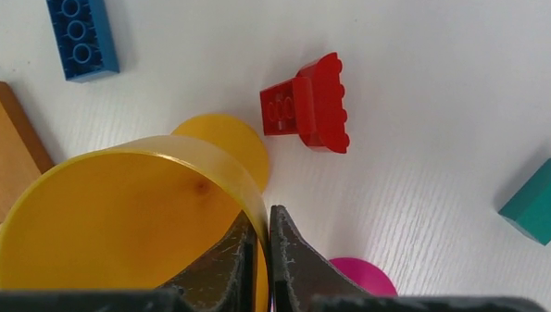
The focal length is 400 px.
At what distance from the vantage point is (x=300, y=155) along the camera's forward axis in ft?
0.932

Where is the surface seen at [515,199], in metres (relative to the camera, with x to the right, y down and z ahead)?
(0.161, 0.029, 0.266)

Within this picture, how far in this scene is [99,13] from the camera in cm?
27.8

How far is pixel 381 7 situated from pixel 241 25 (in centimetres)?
9.7

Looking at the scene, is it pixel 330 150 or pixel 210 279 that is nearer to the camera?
pixel 210 279

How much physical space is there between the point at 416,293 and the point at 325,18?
204 mm

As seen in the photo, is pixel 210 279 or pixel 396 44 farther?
pixel 396 44

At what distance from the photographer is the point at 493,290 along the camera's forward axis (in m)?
0.278

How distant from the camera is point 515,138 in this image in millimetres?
268

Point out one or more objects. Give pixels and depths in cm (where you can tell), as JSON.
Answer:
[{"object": "yellow-orange wine glass", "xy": [122, 218]}, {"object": "blue brick", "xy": [81, 29], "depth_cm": 27.9}, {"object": "teal brick", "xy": [549, 202], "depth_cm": 24.6}, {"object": "red brick", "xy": [308, 104], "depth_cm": 23.5}]

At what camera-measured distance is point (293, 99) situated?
0.239 metres

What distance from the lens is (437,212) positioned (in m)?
0.278

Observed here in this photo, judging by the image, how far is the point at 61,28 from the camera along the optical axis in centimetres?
27.6

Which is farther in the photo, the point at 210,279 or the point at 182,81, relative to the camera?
the point at 182,81

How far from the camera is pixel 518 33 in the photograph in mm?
263

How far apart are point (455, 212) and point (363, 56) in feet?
0.411

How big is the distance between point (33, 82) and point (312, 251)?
0.289m

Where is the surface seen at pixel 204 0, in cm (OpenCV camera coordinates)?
(-5.0, -11.0, 28.2)
